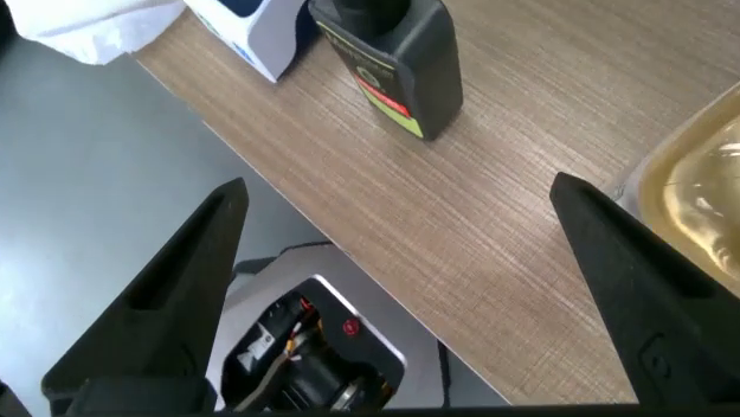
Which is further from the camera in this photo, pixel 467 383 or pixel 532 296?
pixel 467 383

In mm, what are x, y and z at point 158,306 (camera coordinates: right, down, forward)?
(-43, 20, 78)

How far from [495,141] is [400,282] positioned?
10.9cm

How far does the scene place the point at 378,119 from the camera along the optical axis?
0.27 m

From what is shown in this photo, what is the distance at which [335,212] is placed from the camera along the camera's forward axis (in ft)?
0.88

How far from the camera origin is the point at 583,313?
0.718ft

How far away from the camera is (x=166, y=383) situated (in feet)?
0.20

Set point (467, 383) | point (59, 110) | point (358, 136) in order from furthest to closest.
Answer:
point (59, 110) > point (467, 383) > point (358, 136)

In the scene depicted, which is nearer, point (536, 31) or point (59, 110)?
point (536, 31)

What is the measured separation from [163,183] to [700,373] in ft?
4.37

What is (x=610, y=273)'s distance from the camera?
90 millimetres

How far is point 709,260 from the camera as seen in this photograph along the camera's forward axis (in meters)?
0.10

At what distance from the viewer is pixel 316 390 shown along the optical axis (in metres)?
0.81

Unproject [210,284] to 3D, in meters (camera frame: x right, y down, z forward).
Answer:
(-0.038, 0.018, 0.092)

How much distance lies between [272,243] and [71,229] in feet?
2.38

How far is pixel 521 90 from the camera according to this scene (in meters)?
0.25

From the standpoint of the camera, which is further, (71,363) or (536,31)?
(536,31)

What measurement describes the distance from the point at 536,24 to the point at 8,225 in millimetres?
1726

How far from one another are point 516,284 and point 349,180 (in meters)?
0.13

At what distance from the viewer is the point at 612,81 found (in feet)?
0.78

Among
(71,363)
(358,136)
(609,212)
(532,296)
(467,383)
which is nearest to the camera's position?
(71,363)

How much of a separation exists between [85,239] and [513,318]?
1.40 meters

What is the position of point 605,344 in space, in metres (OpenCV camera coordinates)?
(0.130, 0.075, 0.214)
